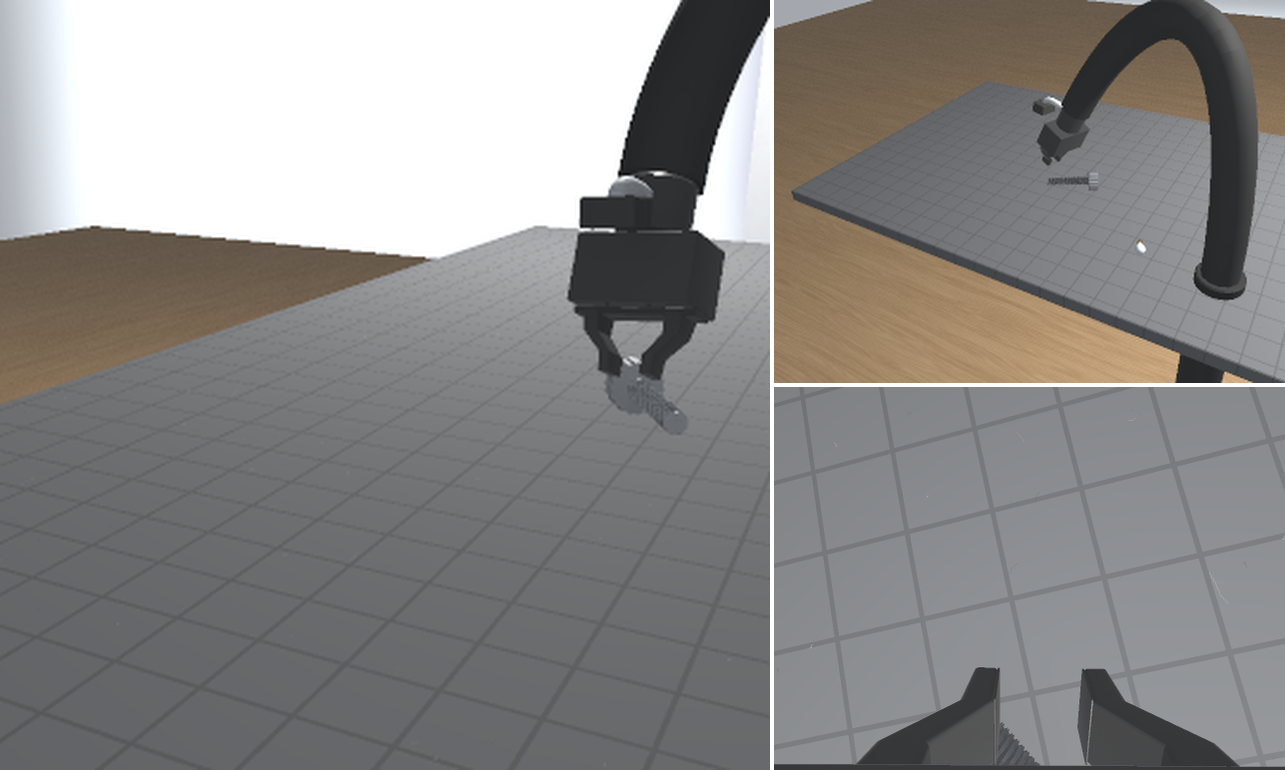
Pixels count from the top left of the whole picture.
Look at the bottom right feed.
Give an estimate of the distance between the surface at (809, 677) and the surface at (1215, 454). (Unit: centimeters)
approx 25.3 centimeters
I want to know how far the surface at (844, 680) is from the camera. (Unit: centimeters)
Close to 17.9 centimeters.
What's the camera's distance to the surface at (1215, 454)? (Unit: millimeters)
I'd say 172 millimeters.
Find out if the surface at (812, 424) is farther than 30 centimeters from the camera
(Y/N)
N
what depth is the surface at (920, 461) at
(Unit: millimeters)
Close to 189 millimeters.
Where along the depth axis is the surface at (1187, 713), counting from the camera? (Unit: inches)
Estimated at 6.3 inches.
